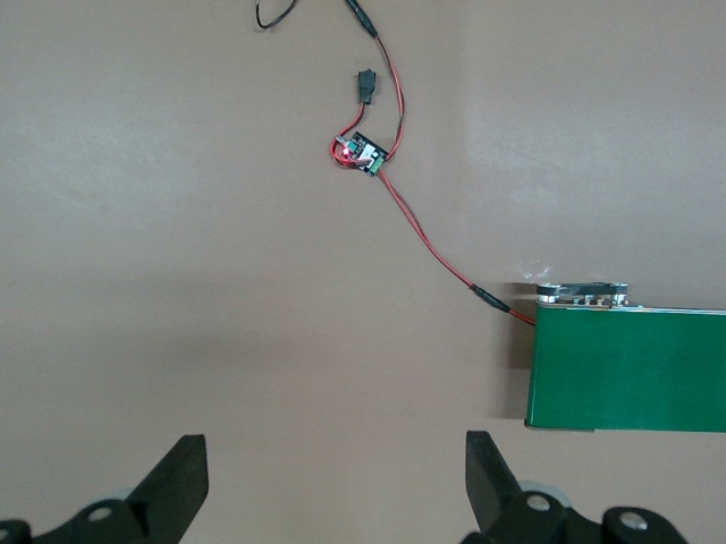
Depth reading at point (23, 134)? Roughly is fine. Around 54 cm.
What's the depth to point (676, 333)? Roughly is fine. Around 52 cm.
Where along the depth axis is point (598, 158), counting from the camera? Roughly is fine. Around 56 cm.
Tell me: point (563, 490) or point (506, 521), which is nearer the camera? Point (506, 521).
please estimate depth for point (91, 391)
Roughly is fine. Around 59 cm.
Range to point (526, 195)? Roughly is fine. Around 56 cm.
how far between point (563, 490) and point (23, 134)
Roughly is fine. Around 86 cm.
